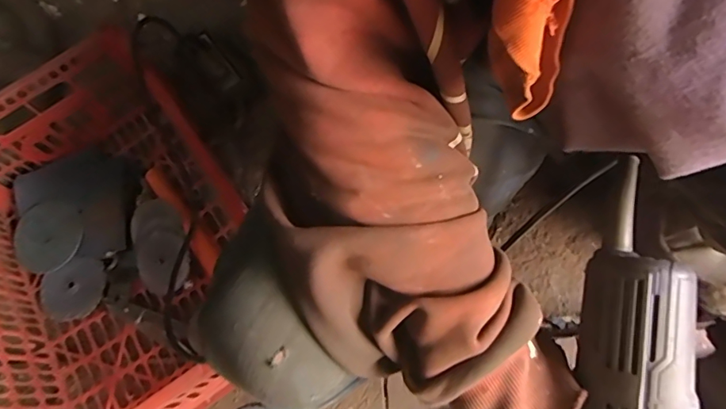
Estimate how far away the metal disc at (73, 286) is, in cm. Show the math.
Edge pixels: (40, 286), (105, 286)
Physical size: about 8.3 cm
Size in pixels = 105 - 40 = 65 px
Focal length: about 460 px
Distance from the camera = focal length * physical size / size in pixels = 460 * 8.3 / 65 = 58.7 cm
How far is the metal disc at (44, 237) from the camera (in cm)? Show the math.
Edge pixels: (48, 201), (48, 272)
Physical size: about 9.5 cm
Size in pixels = 272 - 201 = 71 px
Distance from the camera = focal length * physical size / size in pixels = 460 * 9.5 / 71 = 61.5 cm
